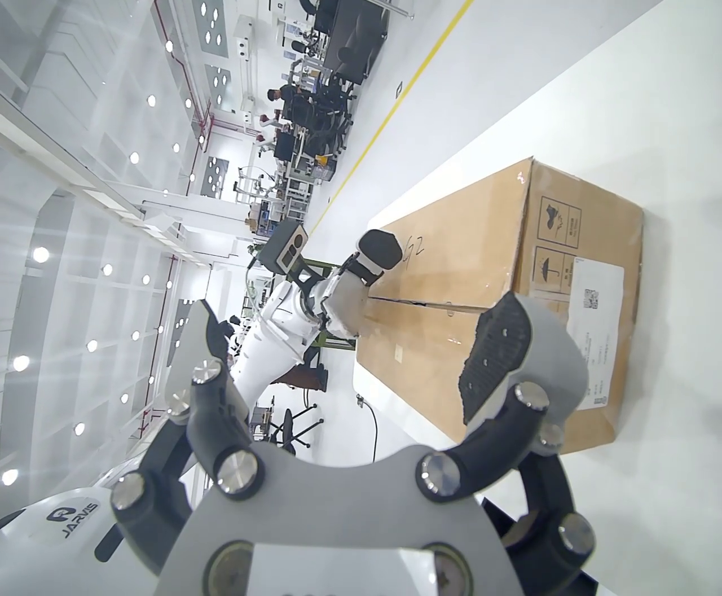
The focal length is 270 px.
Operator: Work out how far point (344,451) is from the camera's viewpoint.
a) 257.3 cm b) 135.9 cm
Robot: a)
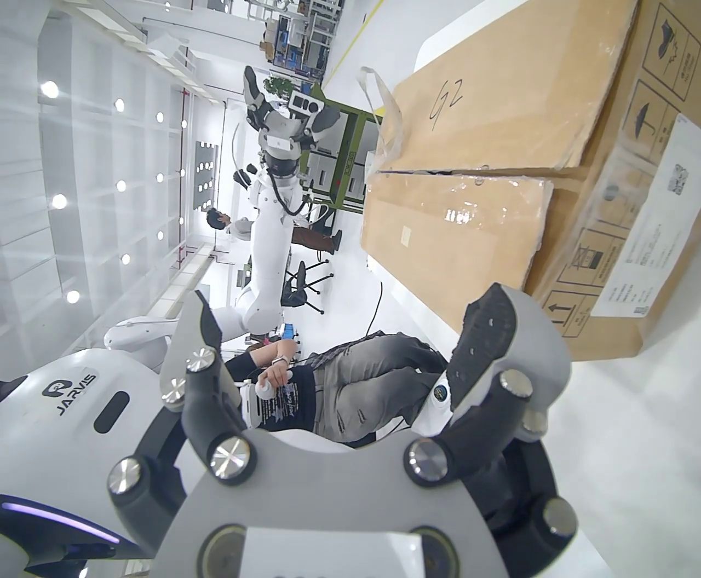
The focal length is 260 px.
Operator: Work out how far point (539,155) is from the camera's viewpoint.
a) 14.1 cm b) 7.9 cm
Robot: a)
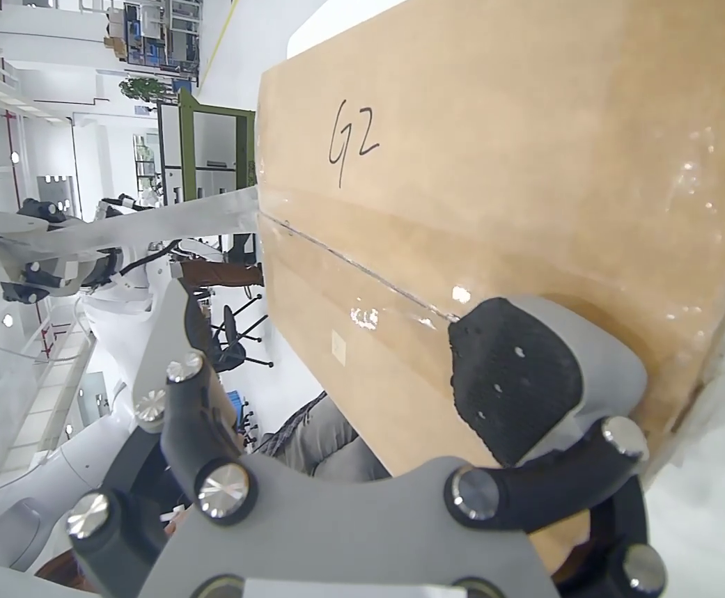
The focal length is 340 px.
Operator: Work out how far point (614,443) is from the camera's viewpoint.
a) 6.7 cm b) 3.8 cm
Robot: a)
